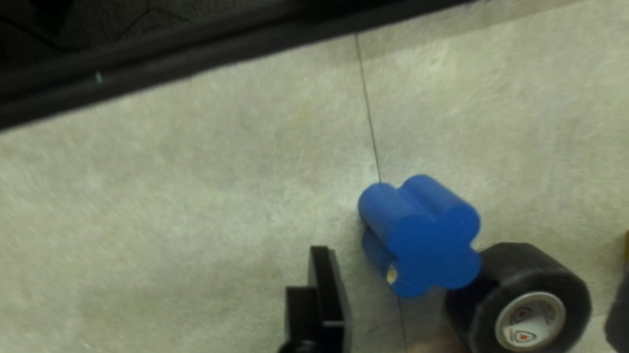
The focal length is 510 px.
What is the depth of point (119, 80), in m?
0.199
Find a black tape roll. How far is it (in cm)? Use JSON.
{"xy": [530, 306], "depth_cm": 22.7}
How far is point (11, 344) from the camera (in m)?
0.244
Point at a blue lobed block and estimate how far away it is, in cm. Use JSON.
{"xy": [425, 240], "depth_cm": 19.3}
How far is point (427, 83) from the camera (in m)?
0.210
